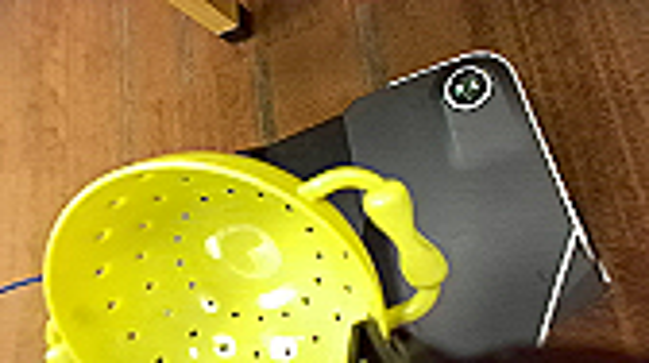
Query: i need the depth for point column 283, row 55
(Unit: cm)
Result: 90.8
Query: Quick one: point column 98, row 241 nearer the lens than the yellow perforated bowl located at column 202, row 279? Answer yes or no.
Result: yes
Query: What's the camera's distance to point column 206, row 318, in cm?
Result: 15.6
